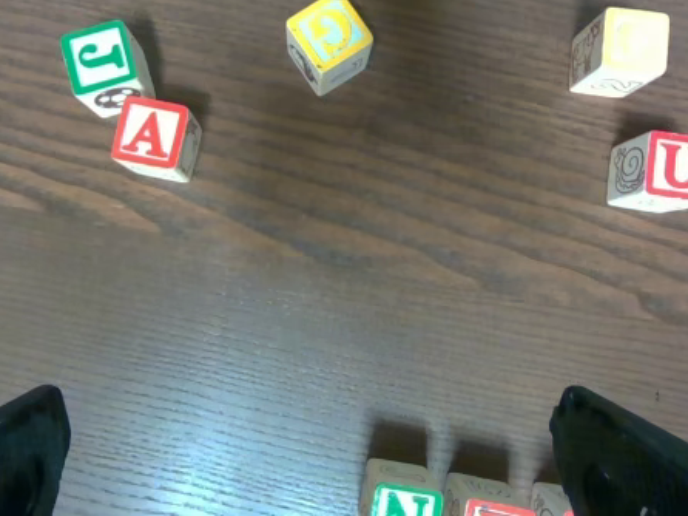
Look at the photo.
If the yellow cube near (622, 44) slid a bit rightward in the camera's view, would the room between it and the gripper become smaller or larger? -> Larger
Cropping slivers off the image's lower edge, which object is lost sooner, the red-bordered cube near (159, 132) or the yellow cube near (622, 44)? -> The red-bordered cube
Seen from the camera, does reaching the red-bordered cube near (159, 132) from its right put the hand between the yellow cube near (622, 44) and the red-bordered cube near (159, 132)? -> Yes
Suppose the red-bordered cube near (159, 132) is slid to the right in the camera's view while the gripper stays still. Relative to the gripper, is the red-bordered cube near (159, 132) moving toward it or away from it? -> Toward it
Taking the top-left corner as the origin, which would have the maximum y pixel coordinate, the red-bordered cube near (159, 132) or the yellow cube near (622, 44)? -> The red-bordered cube
